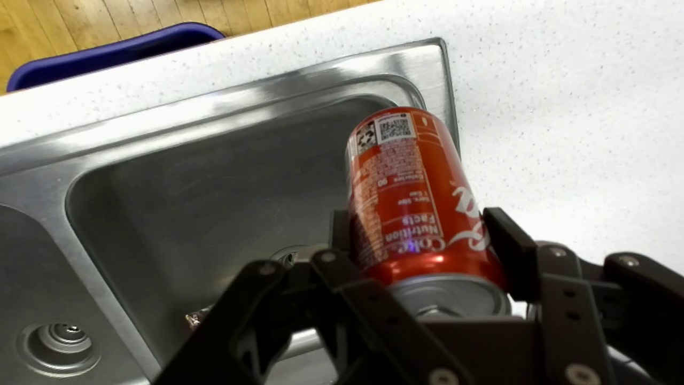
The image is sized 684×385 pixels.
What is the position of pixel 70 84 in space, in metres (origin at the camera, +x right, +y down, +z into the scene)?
(-0.229, -0.090, 0.327)

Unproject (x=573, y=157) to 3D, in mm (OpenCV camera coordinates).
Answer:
(276, -42, 472)

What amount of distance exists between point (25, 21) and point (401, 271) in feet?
4.589

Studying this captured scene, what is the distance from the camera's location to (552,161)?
46.9 cm

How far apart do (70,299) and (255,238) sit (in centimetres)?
25.0

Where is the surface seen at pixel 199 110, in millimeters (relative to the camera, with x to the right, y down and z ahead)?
(-131, -74, 353)

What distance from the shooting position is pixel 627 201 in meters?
0.513

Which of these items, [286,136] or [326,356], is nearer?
[286,136]

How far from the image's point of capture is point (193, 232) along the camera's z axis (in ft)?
1.747

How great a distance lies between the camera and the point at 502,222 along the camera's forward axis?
0.148 metres

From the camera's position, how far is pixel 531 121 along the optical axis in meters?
0.442

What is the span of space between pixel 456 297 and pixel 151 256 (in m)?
0.494

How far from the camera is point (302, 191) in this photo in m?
0.543

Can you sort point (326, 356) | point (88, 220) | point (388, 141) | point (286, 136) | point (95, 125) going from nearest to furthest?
point (388, 141) < point (95, 125) < point (88, 220) < point (286, 136) < point (326, 356)

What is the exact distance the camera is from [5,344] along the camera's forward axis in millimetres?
537

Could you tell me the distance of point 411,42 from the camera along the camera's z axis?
0.377 metres

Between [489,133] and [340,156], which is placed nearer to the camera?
[489,133]

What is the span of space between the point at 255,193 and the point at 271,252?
10.1 centimetres

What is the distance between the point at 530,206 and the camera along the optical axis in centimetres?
49.0

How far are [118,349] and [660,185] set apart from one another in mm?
771

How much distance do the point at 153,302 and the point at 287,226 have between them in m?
0.200

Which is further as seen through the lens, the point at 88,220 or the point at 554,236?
the point at 554,236

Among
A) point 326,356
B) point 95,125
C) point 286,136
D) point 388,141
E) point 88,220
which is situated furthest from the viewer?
point 326,356
